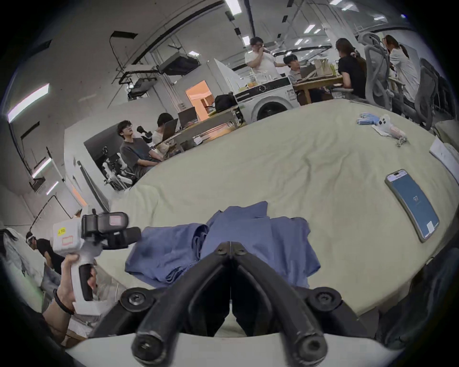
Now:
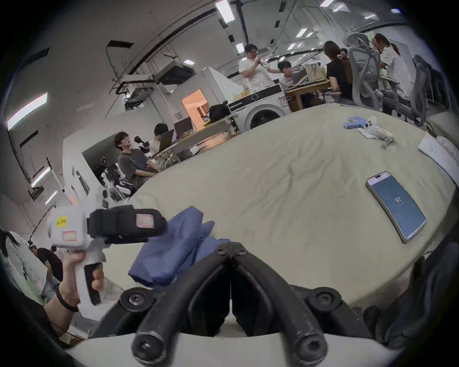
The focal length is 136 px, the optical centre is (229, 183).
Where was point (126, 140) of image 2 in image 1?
[128, 129]
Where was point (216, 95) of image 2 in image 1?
[221, 87]
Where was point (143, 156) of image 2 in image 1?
[145, 145]
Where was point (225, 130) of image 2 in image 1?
[230, 121]
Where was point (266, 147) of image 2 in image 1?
[277, 138]
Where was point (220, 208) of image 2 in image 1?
[231, 199]
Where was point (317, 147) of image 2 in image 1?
[332, 140]
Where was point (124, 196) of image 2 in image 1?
[125, 186]
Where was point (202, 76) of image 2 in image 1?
[207, 67]
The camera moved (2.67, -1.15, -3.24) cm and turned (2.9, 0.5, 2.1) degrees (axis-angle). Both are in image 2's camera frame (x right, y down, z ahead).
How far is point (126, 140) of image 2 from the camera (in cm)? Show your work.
In image 1: (128, 129)
Lens distortion: too large to triangulate
Depth by eye: about 144.4 cm
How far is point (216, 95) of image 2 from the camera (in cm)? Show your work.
In image 1: (221, 87)
Lens distortion: too large to triangulate
Depth by eye: about 529.7 cm
